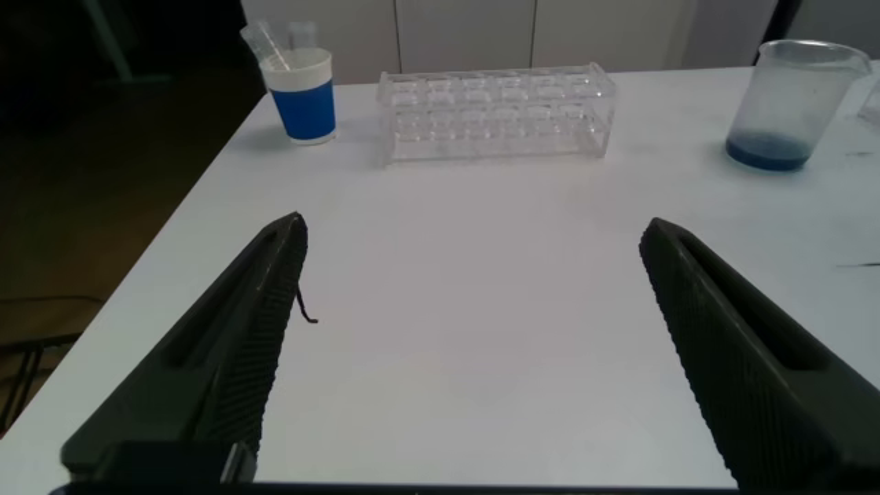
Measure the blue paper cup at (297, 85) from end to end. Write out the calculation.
Physical size ≈ 10.4 cm
Edge pixels: (295, 50), (301, 143)
Size in the image = √((301 - 295)² + (143 - 50)²) = 93 px
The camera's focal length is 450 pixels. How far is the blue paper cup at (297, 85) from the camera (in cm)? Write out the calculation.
Distance from the camera = focal length · physical size / size in the image = 450 · 10.4 / 93 = 50.3 cm
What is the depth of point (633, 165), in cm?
45.6
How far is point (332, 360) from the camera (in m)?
0.295
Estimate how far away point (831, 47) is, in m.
0.405
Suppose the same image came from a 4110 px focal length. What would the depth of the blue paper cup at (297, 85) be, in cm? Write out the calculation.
Distance from the camera = focal length · physical size / size in the image = 4110 · 10.4 / 93 = 459.6 cm
